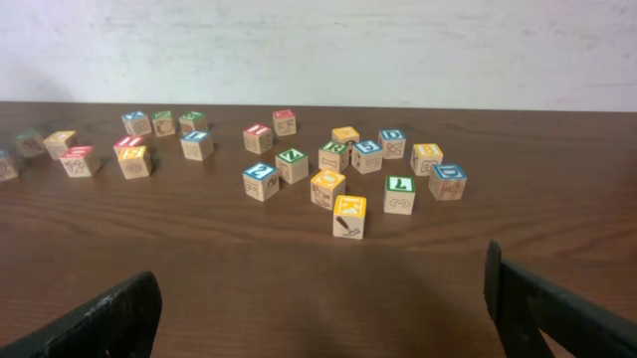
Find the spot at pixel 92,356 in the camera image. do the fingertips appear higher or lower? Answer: Higher
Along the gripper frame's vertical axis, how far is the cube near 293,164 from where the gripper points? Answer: 7.5 centimeters down
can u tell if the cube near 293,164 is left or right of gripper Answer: Left
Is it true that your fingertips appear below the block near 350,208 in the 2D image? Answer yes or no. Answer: Yes
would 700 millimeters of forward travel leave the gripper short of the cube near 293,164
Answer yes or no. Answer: No
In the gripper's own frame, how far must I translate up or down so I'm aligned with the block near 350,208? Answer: 8.8 centimeters down
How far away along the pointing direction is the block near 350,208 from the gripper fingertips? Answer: 20.4 centimeters
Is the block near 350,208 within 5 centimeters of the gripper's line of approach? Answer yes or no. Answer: No
